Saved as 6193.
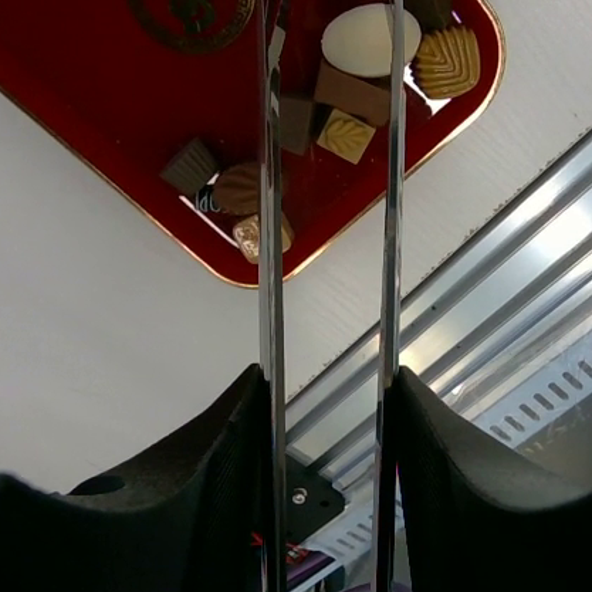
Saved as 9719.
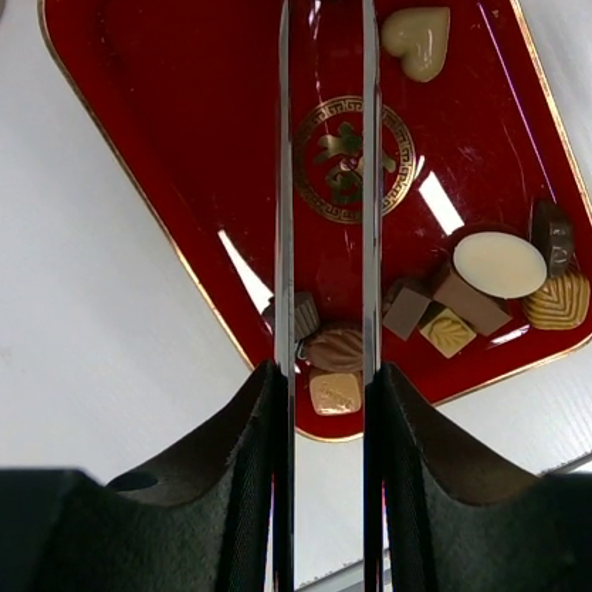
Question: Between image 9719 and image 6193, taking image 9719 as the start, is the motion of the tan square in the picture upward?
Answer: yes

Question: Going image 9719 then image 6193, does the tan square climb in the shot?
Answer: yes

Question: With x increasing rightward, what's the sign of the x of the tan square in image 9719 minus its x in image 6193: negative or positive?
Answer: positive

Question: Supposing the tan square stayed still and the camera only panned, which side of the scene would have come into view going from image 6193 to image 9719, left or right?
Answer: left

